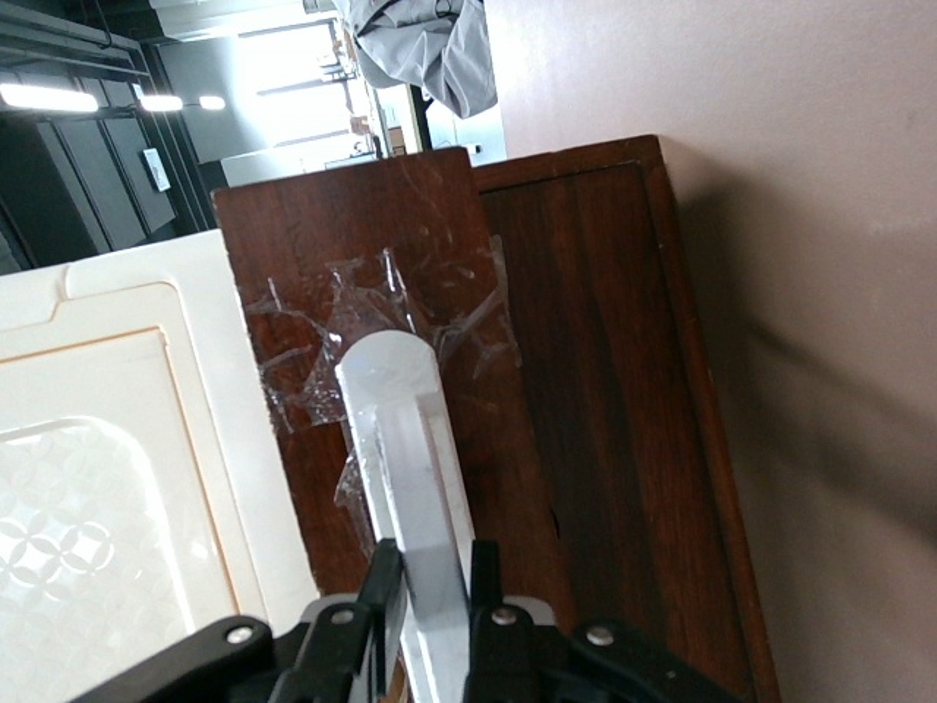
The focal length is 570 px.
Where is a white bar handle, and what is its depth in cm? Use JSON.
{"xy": [410, 484], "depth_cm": 15.0}
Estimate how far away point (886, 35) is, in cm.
16.0
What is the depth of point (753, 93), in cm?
21.7
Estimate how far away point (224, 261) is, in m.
0.254
